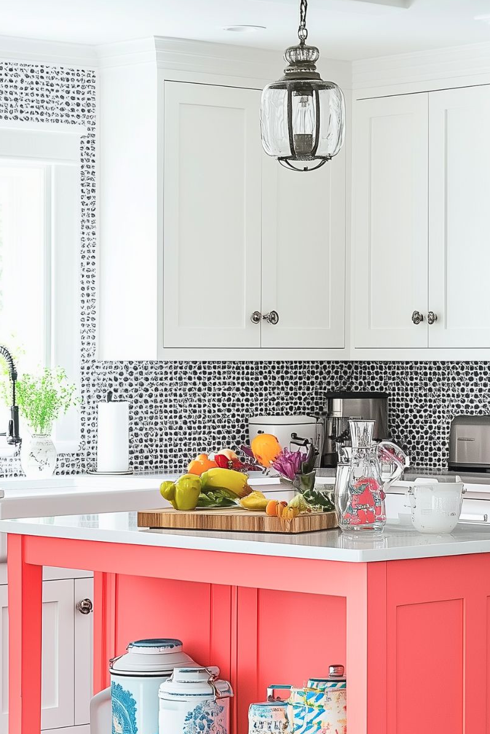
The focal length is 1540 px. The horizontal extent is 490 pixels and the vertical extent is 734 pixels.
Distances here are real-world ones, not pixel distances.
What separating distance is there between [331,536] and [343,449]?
0.22 m

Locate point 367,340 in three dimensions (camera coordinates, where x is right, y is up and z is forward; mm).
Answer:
(488, 105, 6143)

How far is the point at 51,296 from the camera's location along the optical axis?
233 inches

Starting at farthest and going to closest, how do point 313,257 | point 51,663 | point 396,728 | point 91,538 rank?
point 313,257 → point 51,663 → point 91,538 → point 396,728

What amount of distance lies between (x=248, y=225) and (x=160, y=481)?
1074mm

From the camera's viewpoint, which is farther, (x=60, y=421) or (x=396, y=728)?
(x=60, y=421)

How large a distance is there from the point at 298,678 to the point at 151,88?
2608 millimetres

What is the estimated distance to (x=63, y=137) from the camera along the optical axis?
19.4 feet

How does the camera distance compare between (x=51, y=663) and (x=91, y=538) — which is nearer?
(x=91, y=538)

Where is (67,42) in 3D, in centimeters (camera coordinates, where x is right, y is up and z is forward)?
(-66, 121, 578)

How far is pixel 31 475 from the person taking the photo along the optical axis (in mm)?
5759

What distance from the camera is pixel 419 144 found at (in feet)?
19.5

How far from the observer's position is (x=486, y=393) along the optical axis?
6062 millimetres

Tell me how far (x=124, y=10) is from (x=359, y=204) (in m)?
1.38

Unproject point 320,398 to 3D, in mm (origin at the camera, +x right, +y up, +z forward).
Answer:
(323, -137, 6586)

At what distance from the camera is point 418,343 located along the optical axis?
5.94 meters

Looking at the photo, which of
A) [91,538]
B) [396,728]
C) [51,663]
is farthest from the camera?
[51,663]

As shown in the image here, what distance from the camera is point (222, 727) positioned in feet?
12.6

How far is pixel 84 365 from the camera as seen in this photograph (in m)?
5.96

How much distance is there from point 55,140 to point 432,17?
151cm

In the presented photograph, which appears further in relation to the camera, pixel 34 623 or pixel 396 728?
pixel 34 623

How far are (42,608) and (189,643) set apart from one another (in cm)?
69

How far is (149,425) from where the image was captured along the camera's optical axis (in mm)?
6046
